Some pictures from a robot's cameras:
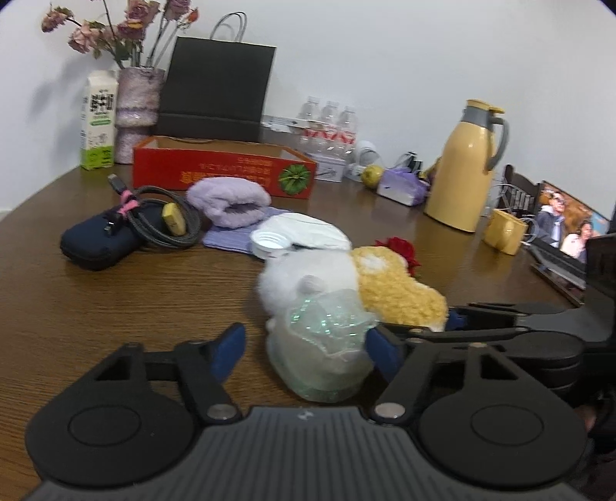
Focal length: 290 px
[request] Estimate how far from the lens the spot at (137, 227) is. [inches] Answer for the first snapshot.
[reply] ~9.2 inches
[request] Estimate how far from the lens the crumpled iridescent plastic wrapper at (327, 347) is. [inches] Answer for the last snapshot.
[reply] ~5.2 inches
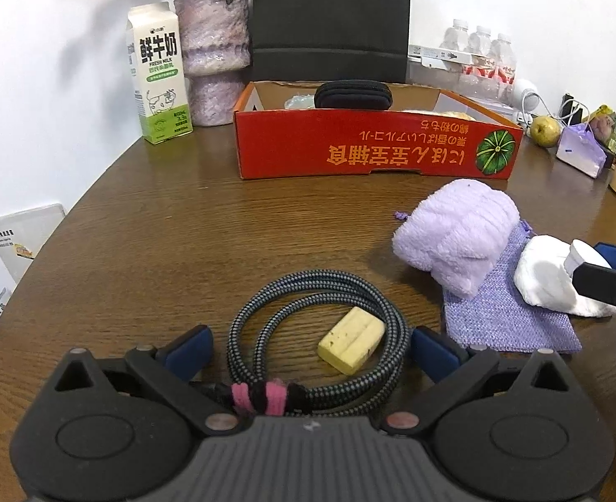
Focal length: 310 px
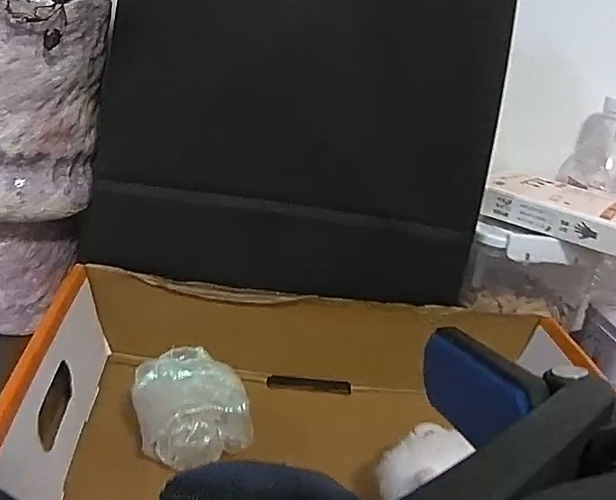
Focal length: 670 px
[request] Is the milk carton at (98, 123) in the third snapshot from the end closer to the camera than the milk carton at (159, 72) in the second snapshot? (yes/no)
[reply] no
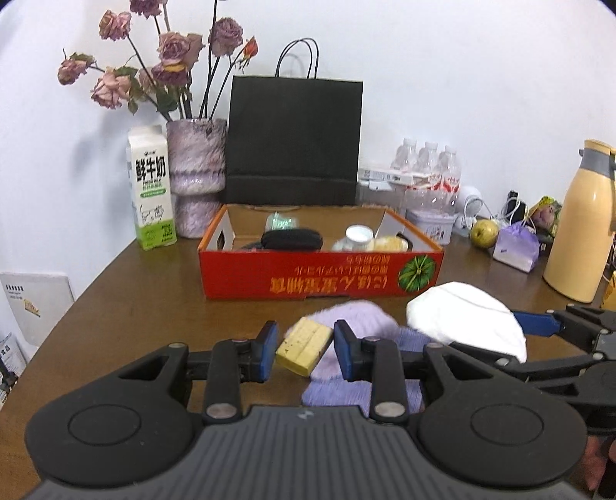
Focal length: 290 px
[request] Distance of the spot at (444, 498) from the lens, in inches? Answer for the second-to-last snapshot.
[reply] ~2.8 inches
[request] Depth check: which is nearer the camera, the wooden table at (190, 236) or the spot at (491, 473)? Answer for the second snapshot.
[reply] the spot at (491, 473)
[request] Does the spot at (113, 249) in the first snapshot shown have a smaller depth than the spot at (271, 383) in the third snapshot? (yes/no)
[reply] yes
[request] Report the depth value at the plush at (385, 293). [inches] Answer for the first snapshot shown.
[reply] ~7.1 inches
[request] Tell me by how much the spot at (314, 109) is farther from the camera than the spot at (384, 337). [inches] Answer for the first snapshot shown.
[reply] ~25.2 inches
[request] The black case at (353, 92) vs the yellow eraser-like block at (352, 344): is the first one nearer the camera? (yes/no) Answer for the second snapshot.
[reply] no
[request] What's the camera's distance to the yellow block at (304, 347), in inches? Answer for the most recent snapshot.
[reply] ~5.7 inches
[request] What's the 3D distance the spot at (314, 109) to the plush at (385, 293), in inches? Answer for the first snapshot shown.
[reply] ~28.9 inches
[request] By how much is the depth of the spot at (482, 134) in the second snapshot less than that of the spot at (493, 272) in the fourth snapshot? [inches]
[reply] 7.7 inches
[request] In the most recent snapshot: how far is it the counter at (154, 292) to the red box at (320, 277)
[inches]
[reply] ~9.1 inches
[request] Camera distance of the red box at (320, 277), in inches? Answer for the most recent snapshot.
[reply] ~14.1 inches
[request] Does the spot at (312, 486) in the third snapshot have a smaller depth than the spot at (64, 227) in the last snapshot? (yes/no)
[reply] yes
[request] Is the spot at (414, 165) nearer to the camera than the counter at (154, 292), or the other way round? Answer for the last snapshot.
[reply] the counter at (154, 292)
